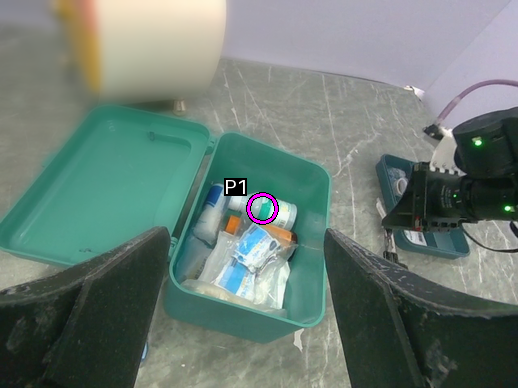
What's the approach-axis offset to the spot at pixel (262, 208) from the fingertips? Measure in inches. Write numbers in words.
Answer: Eight inches.
